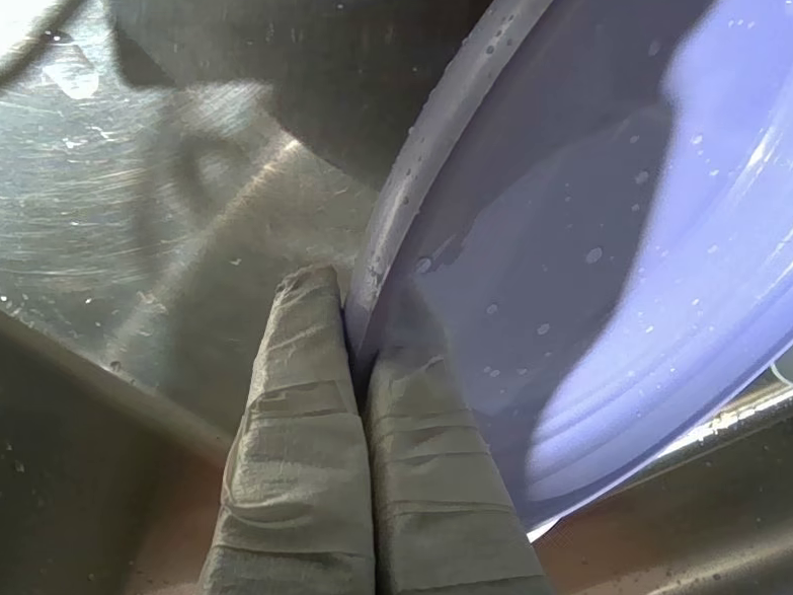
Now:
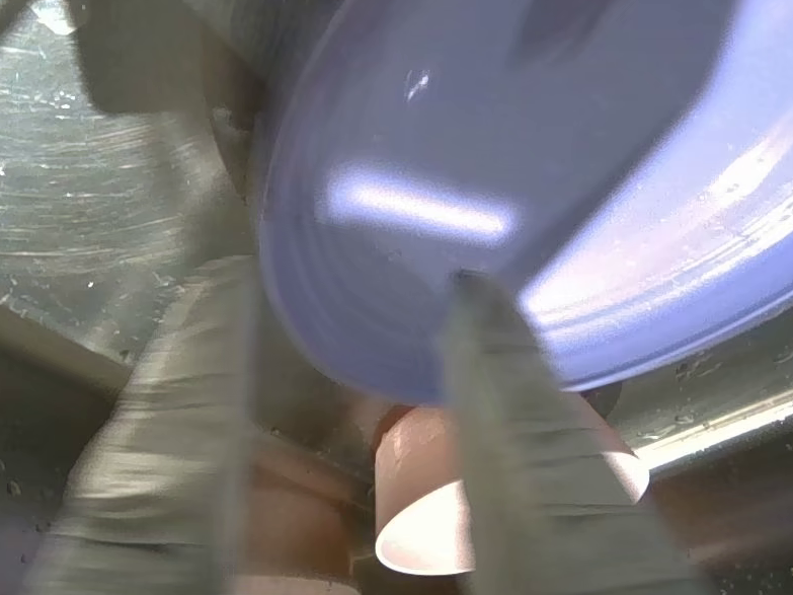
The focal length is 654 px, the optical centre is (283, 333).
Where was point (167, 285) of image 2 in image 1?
[150, 303]
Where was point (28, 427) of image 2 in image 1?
[32, 419]
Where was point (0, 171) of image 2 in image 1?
[21, 203]
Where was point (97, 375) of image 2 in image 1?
[91, 380]
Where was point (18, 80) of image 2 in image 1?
[40, 132]
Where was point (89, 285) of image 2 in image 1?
[87, 301]
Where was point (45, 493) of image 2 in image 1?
[43, 474]
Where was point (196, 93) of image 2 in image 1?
[176, 144]
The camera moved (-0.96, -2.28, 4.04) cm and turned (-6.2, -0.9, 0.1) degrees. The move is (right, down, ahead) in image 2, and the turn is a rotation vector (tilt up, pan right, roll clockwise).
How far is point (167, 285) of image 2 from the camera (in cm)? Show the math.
Match in image 1: (150, 303)
Lens distortion: small
Without the rotation = (150, 303) rotated by (6.2, 0.9, -0.1) degrees = (159, 232)
Disparity in y = 232 − 285 = -53 px
Pixels from centre = 232 − 333 = -101 px
Depth = (focal length × move down − pixels from centre × move ahead) ÷ disparity = (654 × (-2.28) − (-101) × 4.04) ÷ (-53) = (-1491.12 − (-408.04)) ÷ (-53) = -1083.08 ÷ (-53) = 20.4 cm
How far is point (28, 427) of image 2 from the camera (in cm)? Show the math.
Match in image 1: (32, 419)
Lens distortion: small
Without the rotation = (32, 419) rotated by (6.2, 0.9, -0.1) degrees = (46, 348)
Disparity in y = 348 − 427 = -79 px
Pixels from centre = 348 − 333 = 15 px
Depth = (focal length × move down − pixels from centre × move ahead) ÷ disparity = (654 × (-2.28) − 15 × 4.04) ÷ (-79) = (-1491.12 − 60.6) ÷ (-79) = -1551.72 ÷ (-79) = 19.6 cm
